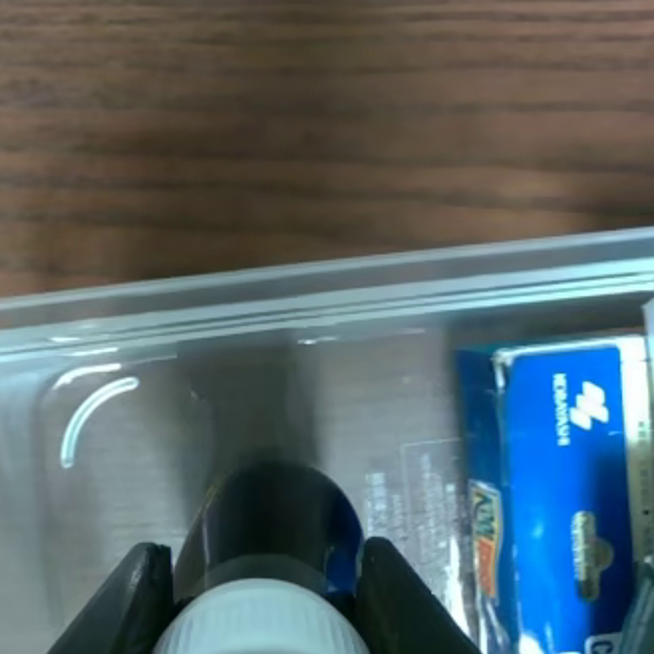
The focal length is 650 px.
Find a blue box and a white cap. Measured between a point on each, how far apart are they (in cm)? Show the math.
Blue box: at (569, 513), depth: about 15.2 cm
White cap: at (261, 647), depth: about 6.5 cm
Gap in the image plane: about 7.5 cm
Depth gap = 15.2 - 6.5 = 8.7 cm
Straight-line distance = sqrt(gap in the image plane^2 + depth gap^2) = sqrt(7.5^2 + 8.7^2) = 11.5 cm
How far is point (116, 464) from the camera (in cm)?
18.1
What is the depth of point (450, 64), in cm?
18.3
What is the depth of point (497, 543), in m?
0.160
